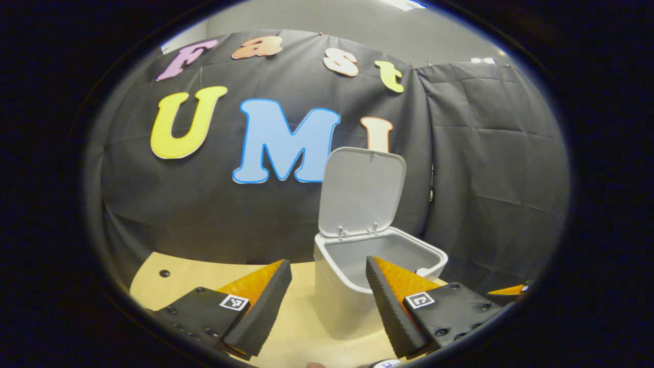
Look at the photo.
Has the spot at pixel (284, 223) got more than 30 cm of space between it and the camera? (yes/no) Yes.
